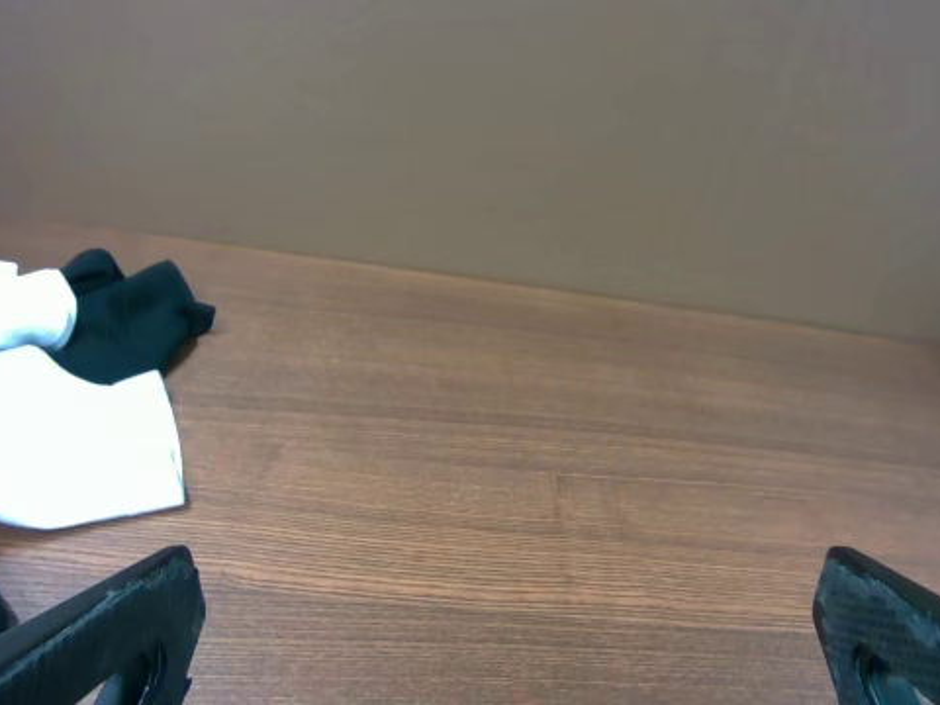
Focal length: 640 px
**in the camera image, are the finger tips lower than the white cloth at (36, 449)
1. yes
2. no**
1

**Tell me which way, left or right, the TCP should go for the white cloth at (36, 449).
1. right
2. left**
2

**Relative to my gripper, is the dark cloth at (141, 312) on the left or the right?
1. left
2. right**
1

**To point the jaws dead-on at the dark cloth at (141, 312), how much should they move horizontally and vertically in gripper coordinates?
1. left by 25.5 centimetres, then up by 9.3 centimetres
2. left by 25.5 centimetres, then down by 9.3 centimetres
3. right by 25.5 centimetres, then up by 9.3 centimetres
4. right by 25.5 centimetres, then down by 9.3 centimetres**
2

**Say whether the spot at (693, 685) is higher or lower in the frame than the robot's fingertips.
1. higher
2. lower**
2

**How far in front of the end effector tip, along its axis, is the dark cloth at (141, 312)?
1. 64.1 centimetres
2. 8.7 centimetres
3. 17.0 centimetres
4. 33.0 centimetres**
4

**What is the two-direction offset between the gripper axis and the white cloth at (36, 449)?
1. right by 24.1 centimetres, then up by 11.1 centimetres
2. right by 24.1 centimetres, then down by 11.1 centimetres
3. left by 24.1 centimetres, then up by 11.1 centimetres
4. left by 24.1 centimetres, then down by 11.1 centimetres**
4

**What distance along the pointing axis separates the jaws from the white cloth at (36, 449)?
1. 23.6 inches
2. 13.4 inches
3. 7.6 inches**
3

